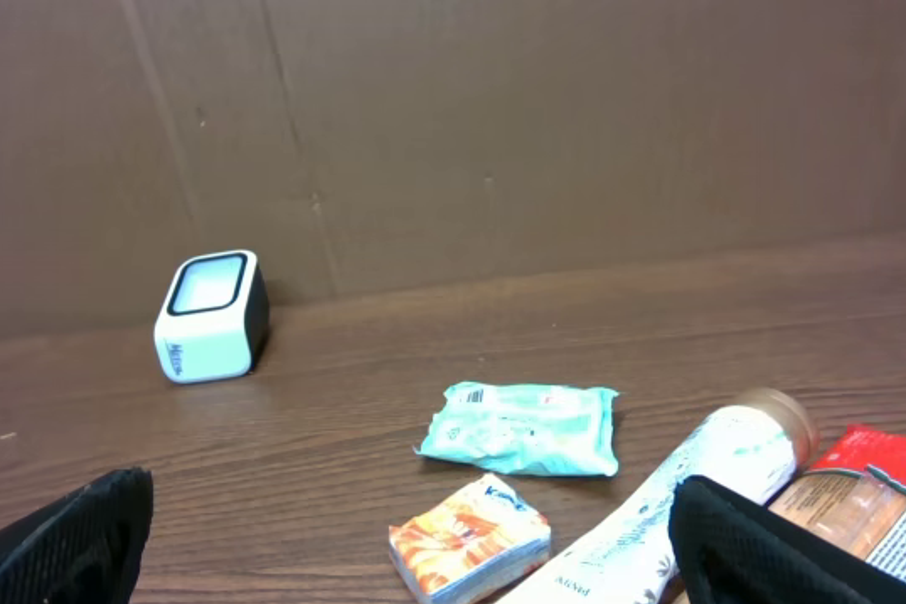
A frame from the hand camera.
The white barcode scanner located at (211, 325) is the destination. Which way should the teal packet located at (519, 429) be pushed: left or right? left
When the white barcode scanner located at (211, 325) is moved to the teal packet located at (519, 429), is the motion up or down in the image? down
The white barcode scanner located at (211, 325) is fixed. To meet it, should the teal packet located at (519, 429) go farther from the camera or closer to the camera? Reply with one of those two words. farther
